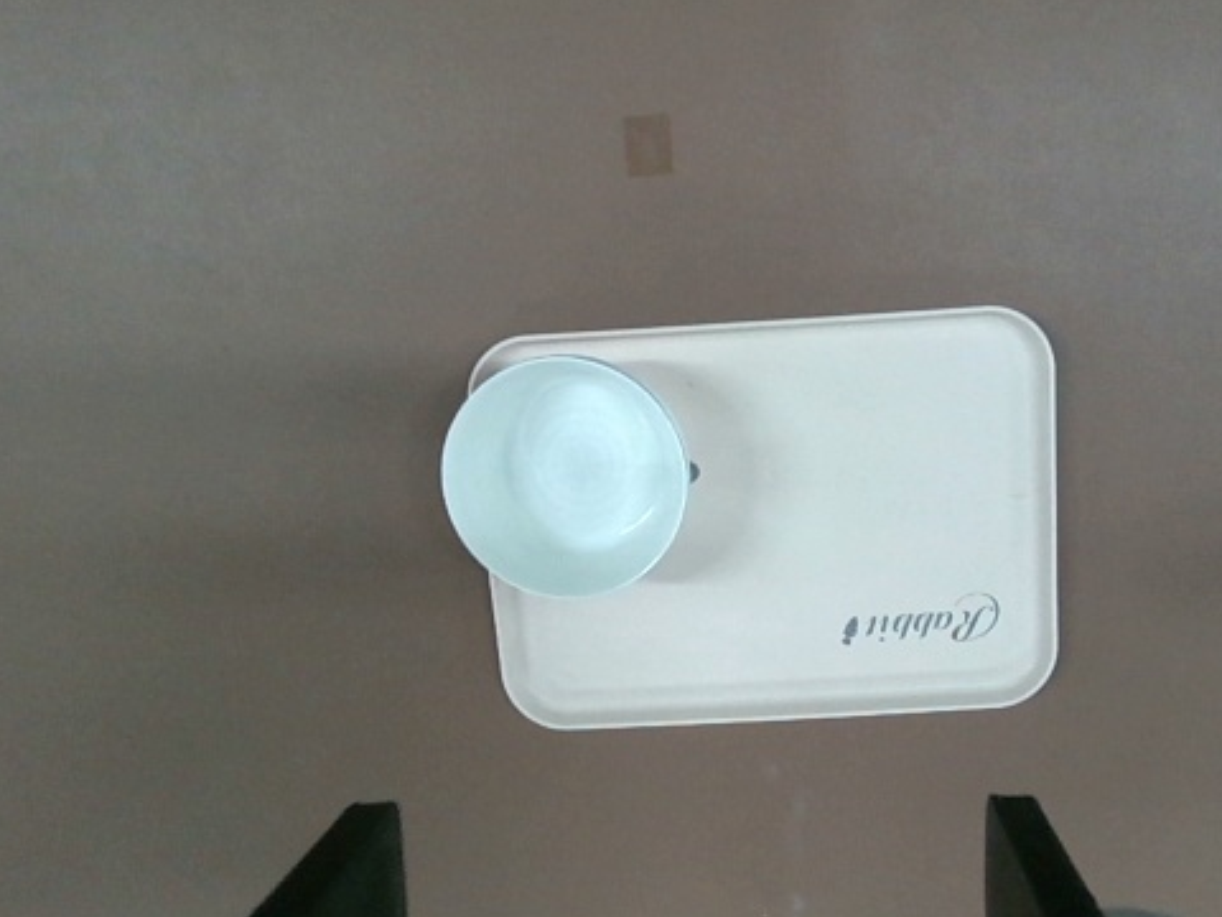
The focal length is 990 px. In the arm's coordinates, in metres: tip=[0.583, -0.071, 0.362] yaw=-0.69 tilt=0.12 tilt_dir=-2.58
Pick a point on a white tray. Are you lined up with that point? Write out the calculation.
White tray: at (859, 566)
Where the gripper would land: (767, 422)
Error right in the picture ≈ 0.049 m
Error up in the picture ≈ -0.080 m
Picture right, in the arm's axes = (cos(yaw), sin(yaw)) = (cos(-0.69), sin(-0.69)) = (0.771, -0.637)
Picture up, in the arm's axes = (-sin(yaw), cos(yaw)) = (0.637, 0.771)
Move = error right × picture right + error up × picture up = 0.049 × (0.771, -0.637) + (-0.080) × (0.637, 0.771) = (-0.013, -0.093) m
Target = tip + move = (0.583, -0.071) + (-0.013, -0.093) = (0.570, -0.164) m
Distance to move = √((-0.013)² + (-0.093)²) = 0.094 m
Lined up (within 0.02 m)? 0.094 ≥ 0.02, so no
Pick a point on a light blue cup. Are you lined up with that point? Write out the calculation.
Light blue cup: at (563, 457)
Where the gripper would land: (767, 422)
Error right in the picture ≈ -0.106 m
Error up in the picture ≈ -0.014 m
Picture right, in the arm's axes = (cos(yaw), sin(yaw)) = (cos(-0.69), sin(-0.69)) = (0.771, -0.637)
Picture up, in the arm's axes = (-sin(yaw), cos(yaw)) = (0.637, 0.771)
Move = error right × picture right + error up × picture up = -0.106 × (0.771, -0.637) + (-0.014) × (0.637, 0.771) = (-0.091, 0.057) m
Target = tip + move = (0.583, -0.071) + (-0.091, 0.057) = (0.492, -0.014) m
Distance to move = √((-0.091)² + 0.057²) = 0.107 m
Lined up (within 0.02 m)? 0.107 ≥ 0.02, so no
